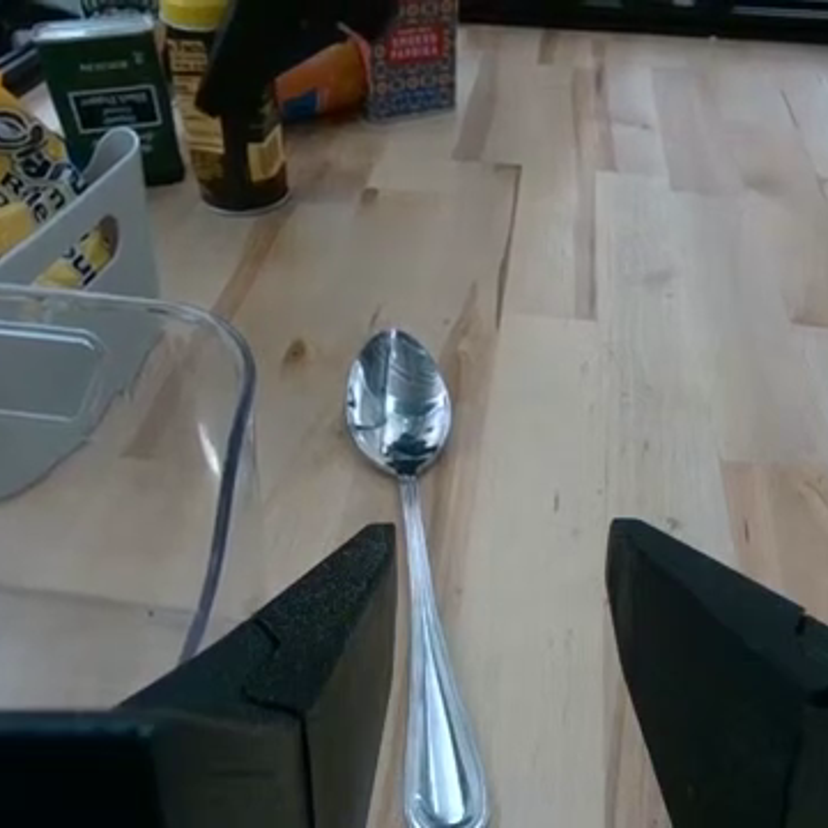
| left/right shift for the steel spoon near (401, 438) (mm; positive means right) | -23 |
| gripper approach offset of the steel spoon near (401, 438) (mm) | 149 |
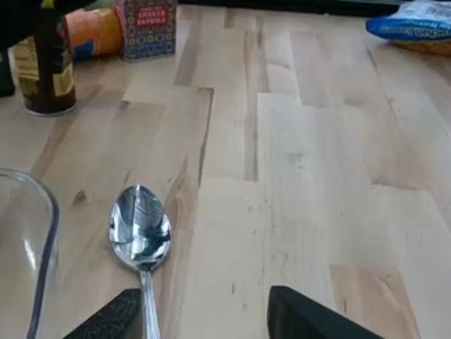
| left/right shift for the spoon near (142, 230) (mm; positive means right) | -25 |
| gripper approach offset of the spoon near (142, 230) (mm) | 159 |
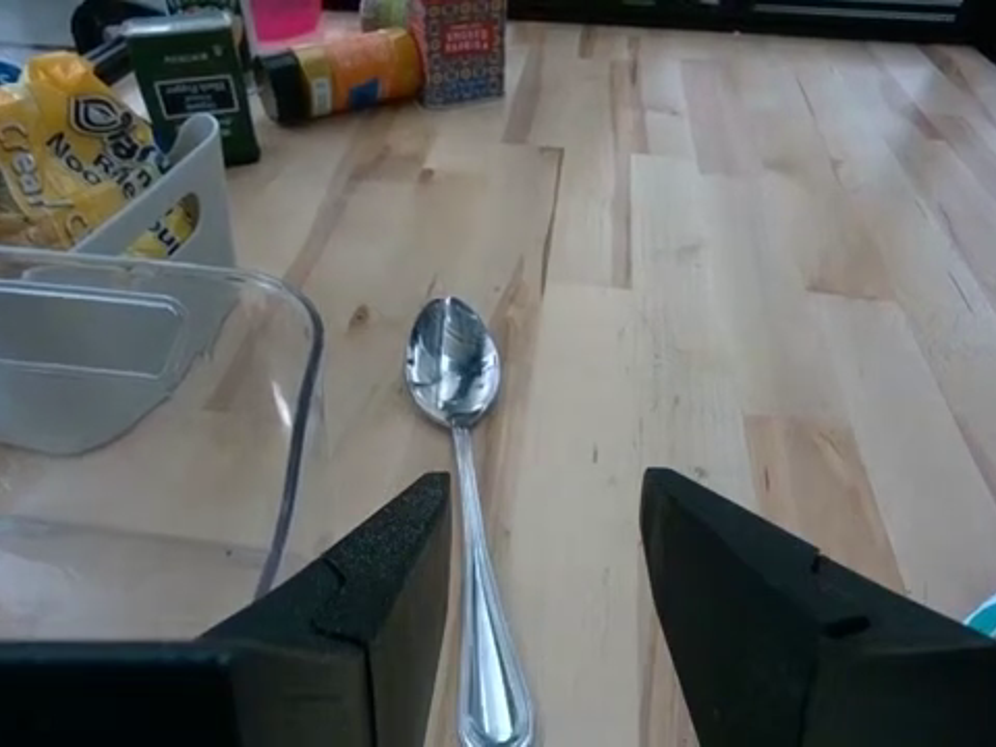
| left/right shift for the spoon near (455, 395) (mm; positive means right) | -23 |
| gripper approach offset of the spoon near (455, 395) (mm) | 149 |
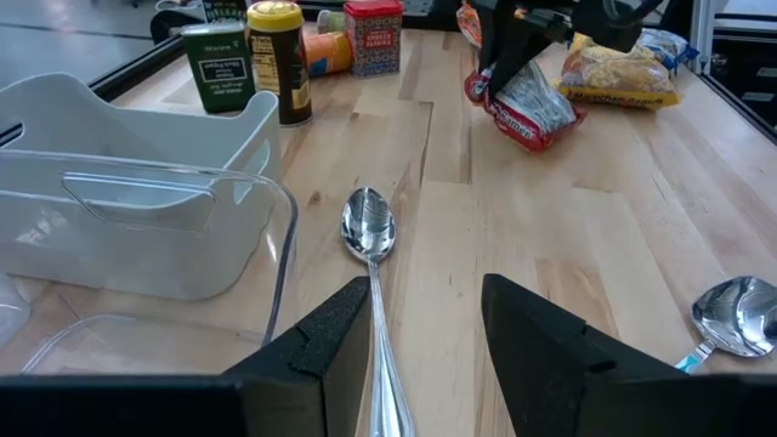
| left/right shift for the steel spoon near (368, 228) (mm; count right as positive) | -27 |
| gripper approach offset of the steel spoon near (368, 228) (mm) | 158 |
